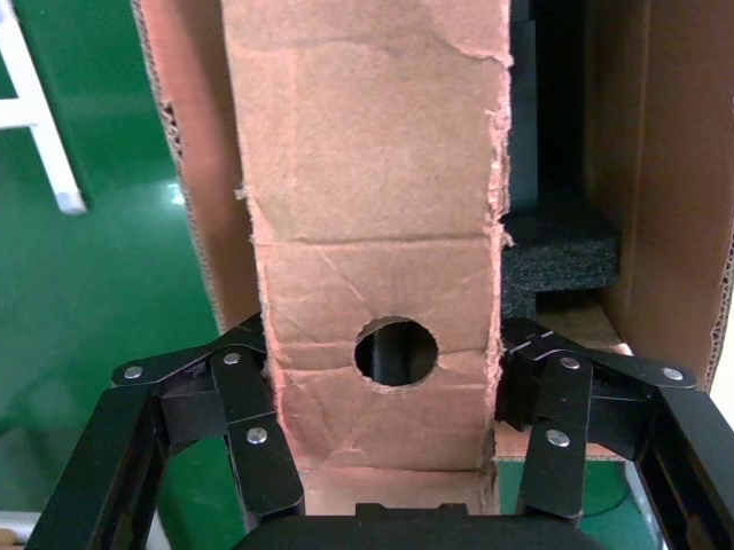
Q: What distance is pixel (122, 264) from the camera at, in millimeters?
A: 1311 mm
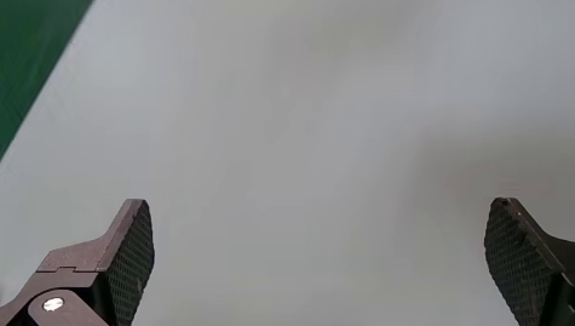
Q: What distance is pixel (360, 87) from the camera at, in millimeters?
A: 536 mm
